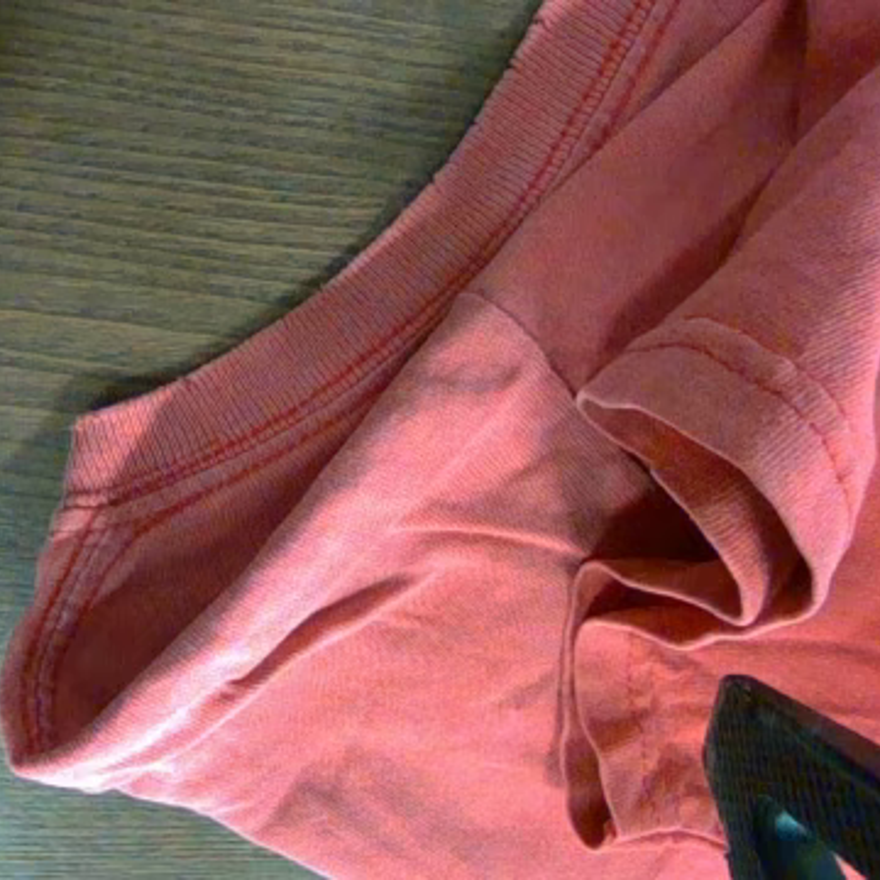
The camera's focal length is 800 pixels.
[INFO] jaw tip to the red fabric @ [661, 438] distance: 0.078 m.
